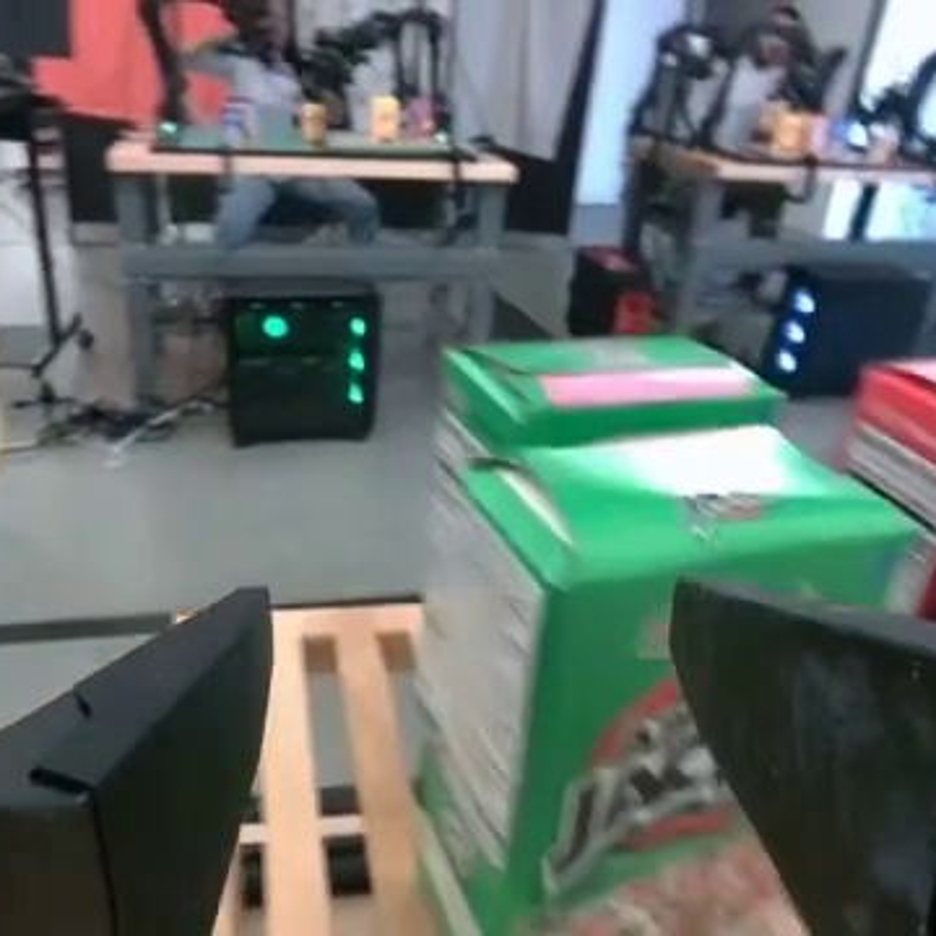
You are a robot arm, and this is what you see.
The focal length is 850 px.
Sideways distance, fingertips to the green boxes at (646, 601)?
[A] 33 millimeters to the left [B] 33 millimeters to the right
[B] 33 millimeters to the right

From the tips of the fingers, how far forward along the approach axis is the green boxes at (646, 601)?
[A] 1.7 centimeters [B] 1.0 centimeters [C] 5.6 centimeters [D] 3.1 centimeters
[D] 3.1 centimeters

